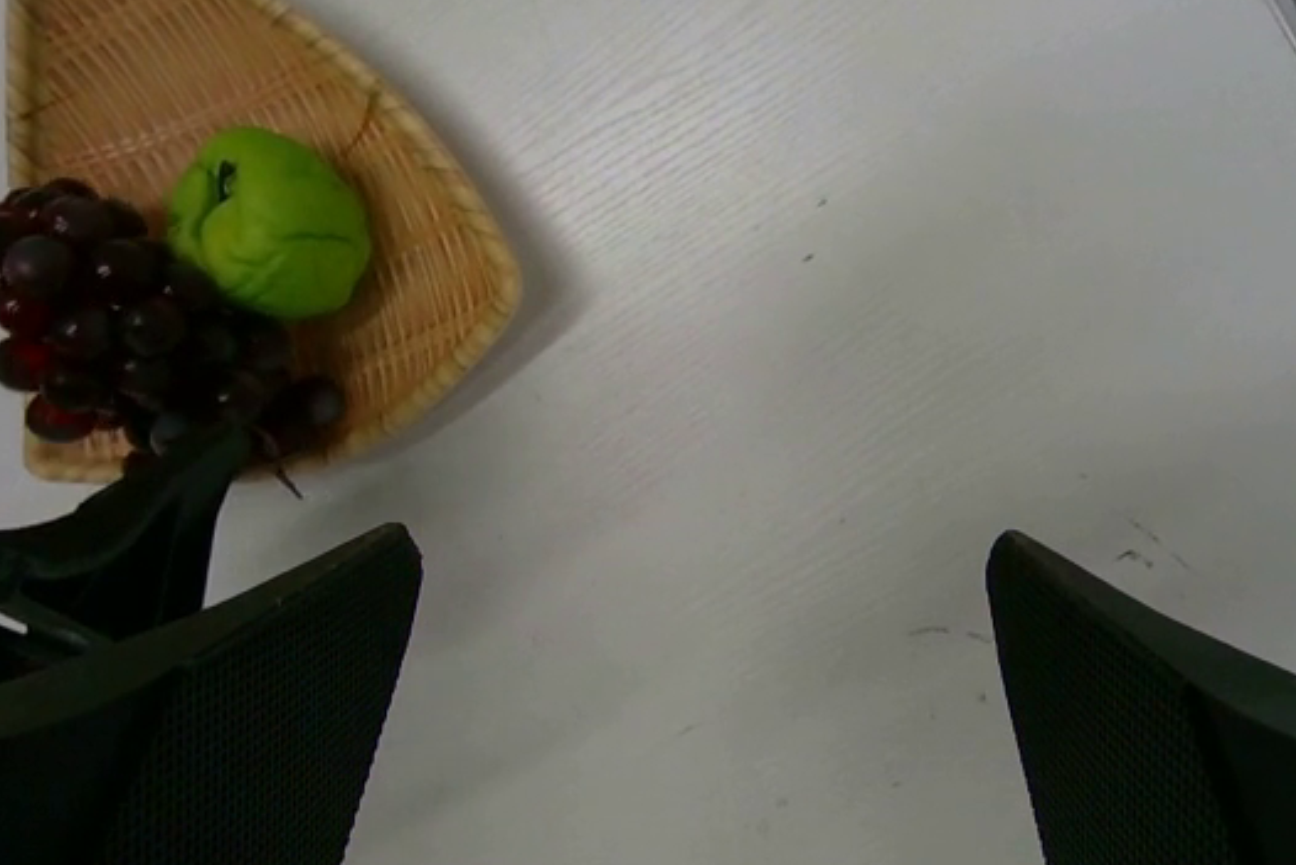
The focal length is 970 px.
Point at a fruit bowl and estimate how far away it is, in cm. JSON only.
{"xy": [144, 48], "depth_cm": 37.5}
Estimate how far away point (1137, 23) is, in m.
0.354
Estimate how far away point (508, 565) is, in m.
0.421
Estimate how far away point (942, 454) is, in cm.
38.9
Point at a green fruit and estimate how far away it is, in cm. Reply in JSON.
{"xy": [264, 215], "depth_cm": 33.5}
